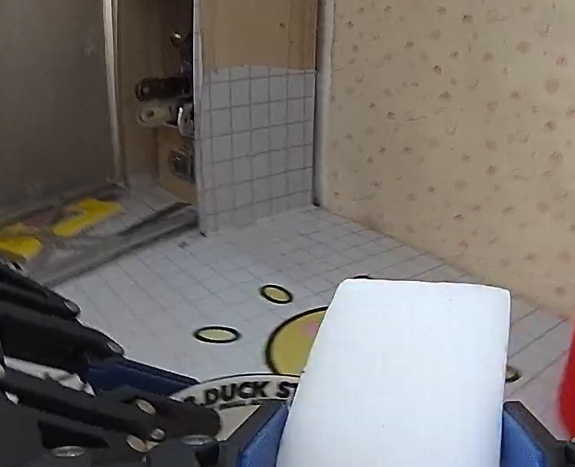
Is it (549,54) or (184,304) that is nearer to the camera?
(549,54)

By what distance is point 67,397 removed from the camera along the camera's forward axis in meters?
0.201

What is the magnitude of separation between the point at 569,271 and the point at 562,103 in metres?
0.129

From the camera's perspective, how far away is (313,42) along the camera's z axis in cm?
60.3

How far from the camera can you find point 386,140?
1.662ft

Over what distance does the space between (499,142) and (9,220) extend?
21.54 inches

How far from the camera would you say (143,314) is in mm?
471

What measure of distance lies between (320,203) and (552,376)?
0.343 m

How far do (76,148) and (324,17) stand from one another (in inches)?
13.75

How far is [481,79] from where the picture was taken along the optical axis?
40.4 cm

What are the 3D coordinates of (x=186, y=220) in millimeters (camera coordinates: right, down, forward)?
(-108, -14, 623)

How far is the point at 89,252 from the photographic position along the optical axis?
61.0cm

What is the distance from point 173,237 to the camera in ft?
2.011

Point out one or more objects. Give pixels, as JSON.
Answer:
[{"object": "white sponge block", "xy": [403, 422]}]

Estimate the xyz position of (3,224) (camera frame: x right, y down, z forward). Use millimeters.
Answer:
(-342, -16, 646)

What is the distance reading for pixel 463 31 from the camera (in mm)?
402

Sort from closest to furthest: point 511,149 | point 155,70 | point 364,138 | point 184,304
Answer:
point 511,149, point 184,304, point 364,138, point 155,70

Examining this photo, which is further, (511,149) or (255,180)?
(255,180)
